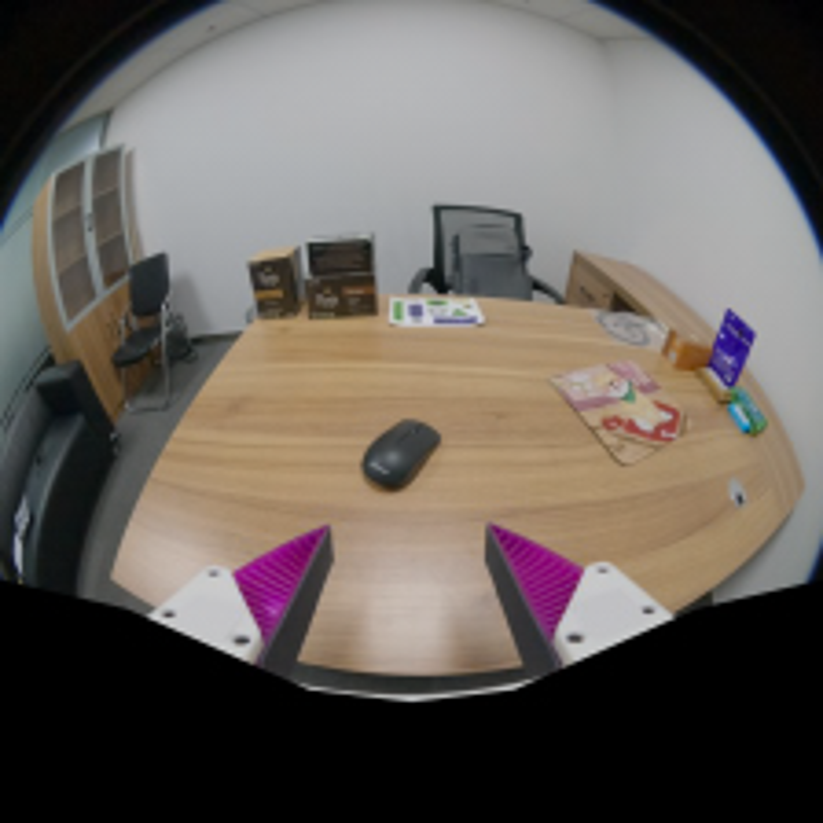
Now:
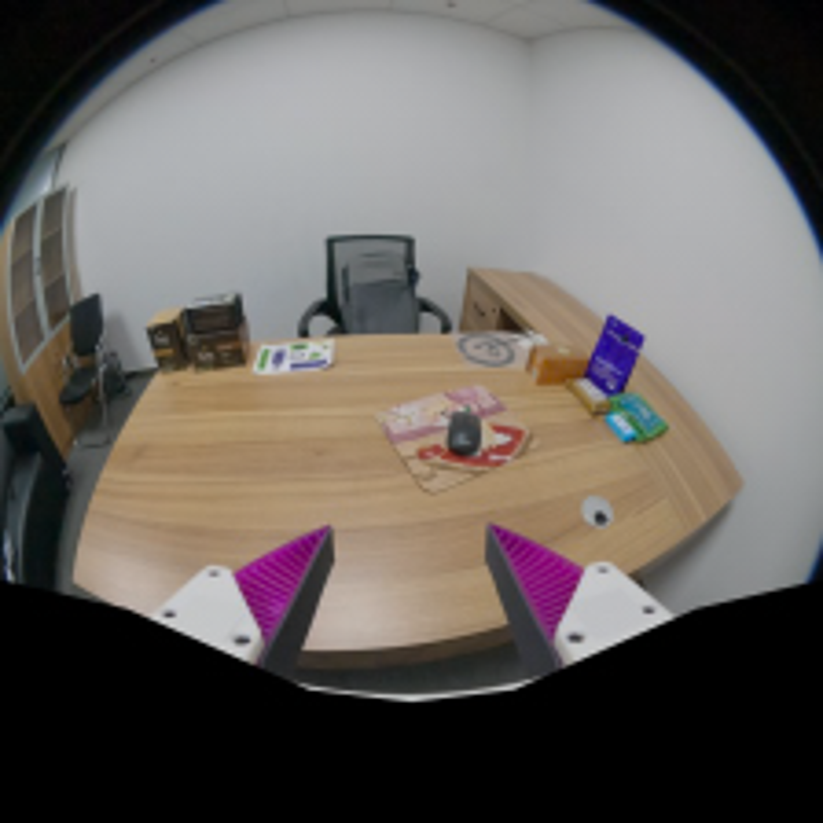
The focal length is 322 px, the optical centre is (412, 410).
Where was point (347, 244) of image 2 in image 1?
[455, 213]
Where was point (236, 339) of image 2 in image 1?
[371, 284]
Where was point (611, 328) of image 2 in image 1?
[729, 322]
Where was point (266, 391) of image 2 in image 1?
[413, 343]
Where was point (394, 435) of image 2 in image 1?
[576, 402]
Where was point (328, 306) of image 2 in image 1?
[434, 276]
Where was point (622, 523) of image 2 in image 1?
[751, 506]
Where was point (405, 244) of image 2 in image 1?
[515, 220]
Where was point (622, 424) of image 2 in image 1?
[741, 415]
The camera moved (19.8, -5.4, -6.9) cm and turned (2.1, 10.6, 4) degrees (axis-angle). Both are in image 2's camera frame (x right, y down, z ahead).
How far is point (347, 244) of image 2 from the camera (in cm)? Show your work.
Match in image 1: (455, 213)
Lens distortion: too large to triangulate
Depth: about 132.0 cm
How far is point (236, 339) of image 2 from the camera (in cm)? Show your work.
Match in image 1: (371, 284)
Lens distortion: too large to triangulate
Depth: about 65.8 cm
